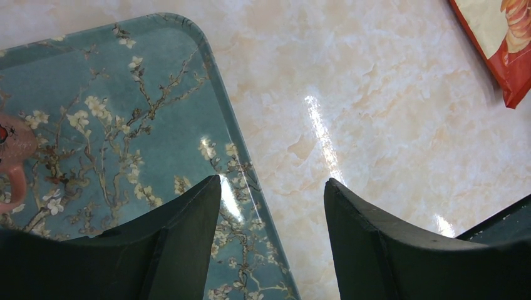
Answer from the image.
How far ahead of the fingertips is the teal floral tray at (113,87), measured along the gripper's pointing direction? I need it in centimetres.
16.1 centimetres
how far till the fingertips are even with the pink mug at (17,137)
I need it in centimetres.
7.9 centimetres
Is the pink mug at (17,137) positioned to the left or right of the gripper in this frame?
Left
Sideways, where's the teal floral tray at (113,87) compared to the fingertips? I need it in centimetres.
Left by 17.2 centimetres
